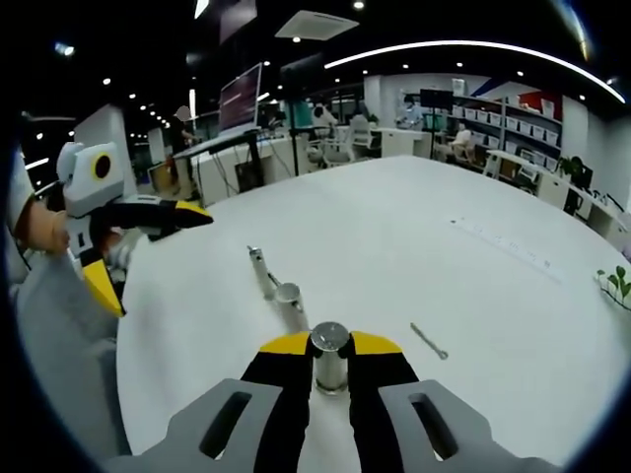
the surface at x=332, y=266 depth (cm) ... 27
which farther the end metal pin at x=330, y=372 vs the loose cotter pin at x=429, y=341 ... loose cotter pin
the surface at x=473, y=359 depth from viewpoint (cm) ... 13
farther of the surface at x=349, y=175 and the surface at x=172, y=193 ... surface at x=172, y=193
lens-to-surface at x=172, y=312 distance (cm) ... 20
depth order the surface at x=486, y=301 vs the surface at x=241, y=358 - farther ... surface at x=486, y=301
